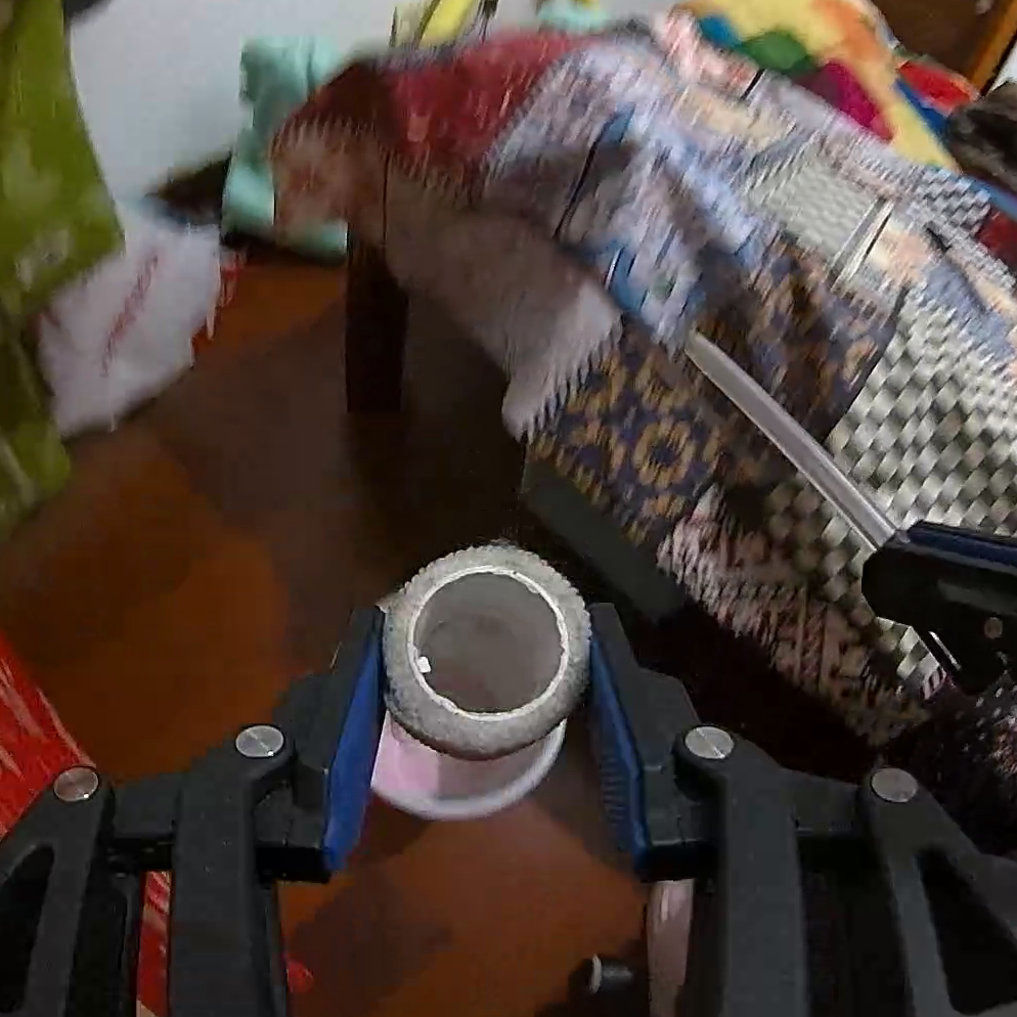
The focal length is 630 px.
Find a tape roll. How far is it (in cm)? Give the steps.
Pixel: (487, 635)
Edge pixels: (384, 652), (588, 652)
Apparent size = 588 - 384 = 204 px
True size: about 3.4 cm
Depth = focal length * true size / apparent size = 630 * 3.4 / 204 = 10.5 cm
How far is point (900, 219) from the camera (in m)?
0.489
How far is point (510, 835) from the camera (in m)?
0.575
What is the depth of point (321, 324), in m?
0.889
